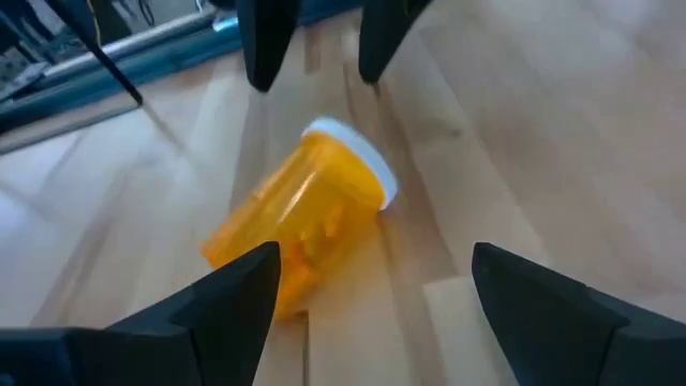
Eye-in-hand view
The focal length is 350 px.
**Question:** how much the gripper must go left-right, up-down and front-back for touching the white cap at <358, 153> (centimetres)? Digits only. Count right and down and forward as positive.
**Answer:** [-0.6, -2.7, +2.7]

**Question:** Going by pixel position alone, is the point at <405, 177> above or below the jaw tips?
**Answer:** above

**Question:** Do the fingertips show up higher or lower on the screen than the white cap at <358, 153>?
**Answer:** lower

